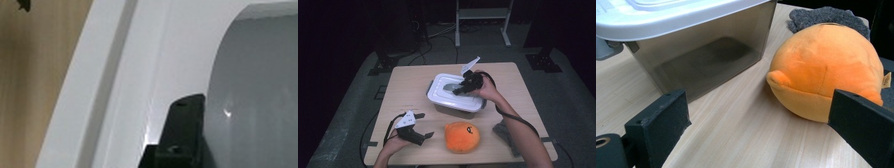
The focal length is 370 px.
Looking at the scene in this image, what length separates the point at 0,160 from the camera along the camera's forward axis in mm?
299

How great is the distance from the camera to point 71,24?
14.18 inches

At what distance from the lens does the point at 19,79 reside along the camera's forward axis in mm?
339

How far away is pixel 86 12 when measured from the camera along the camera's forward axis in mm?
363

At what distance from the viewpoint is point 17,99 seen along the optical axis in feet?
1.07
